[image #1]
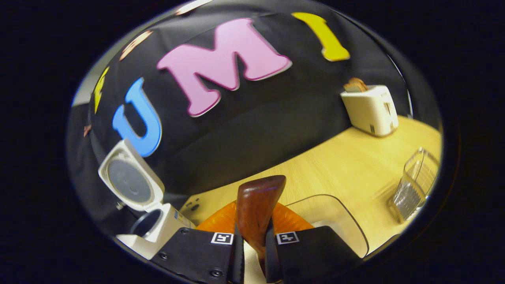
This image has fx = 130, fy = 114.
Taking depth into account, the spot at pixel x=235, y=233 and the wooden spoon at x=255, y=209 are 1.0in apart.
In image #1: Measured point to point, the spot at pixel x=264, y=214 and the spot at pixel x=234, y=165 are 17.5in apart.
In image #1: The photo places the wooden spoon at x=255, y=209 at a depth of 2.8in.
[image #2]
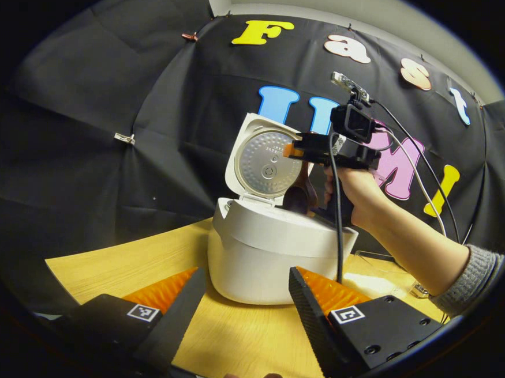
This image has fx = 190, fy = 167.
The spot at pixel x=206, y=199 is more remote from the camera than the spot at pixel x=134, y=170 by 7.1in.
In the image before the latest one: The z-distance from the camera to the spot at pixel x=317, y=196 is 10.0in.
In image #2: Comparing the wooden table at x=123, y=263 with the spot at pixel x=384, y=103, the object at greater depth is the spot at pixel x=384, y=103.
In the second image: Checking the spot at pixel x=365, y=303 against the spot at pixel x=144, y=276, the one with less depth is the spot at pixel x=365, y=303.
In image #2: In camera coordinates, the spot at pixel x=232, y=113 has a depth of 28.8in.
